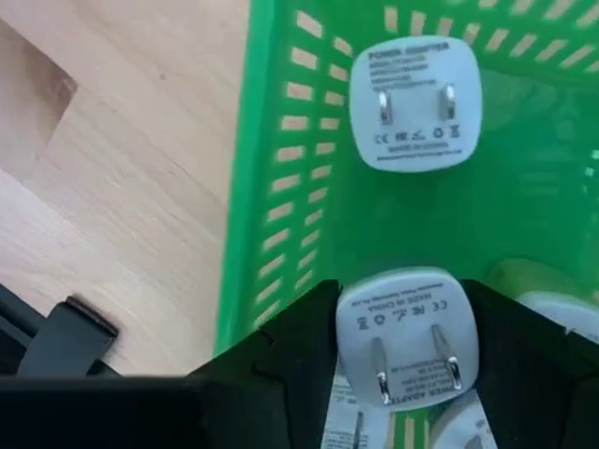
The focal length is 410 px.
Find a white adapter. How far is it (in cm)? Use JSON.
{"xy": [416, 80], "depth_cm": 8.7}
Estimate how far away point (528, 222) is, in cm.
13.0
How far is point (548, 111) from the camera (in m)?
0.120
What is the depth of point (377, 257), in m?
0.140
